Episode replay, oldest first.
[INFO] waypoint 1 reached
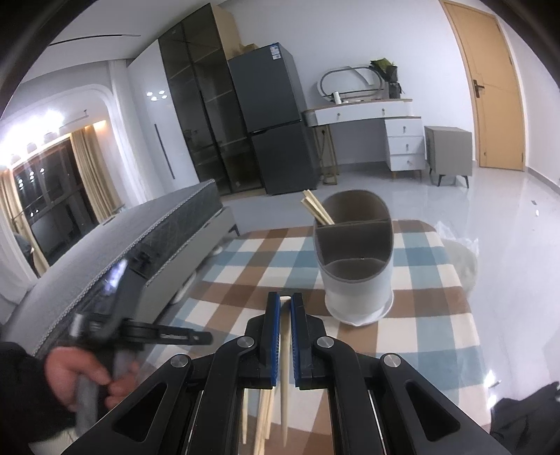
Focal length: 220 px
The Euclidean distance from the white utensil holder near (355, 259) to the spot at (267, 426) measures 247 mm.
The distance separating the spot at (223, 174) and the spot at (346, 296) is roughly 2153 mm.
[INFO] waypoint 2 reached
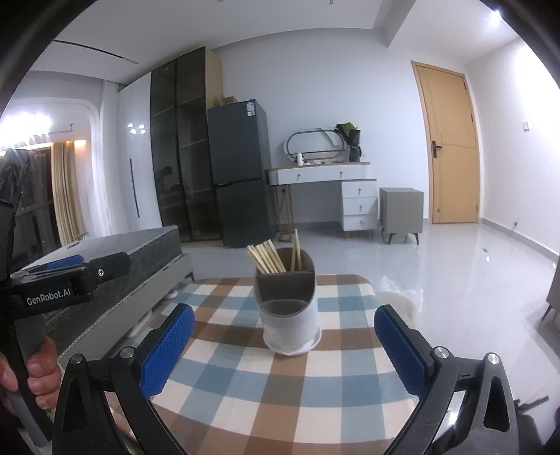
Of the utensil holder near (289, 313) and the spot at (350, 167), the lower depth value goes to the utensil holder near (289, 313).
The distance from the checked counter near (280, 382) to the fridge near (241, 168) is 1782 mm.
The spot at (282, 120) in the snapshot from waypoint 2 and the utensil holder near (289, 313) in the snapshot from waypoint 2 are 2258 mm apart.
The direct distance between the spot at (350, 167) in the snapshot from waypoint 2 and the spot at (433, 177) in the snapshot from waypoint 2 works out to 1214 mm.
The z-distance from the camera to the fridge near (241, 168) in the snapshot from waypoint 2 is 1802 mm.
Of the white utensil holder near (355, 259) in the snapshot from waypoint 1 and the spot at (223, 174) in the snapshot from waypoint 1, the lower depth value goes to the white utensil holder near (355, 259) in the snapshot from waypoint 1.
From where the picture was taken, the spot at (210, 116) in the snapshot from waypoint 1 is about 1771 mm away.
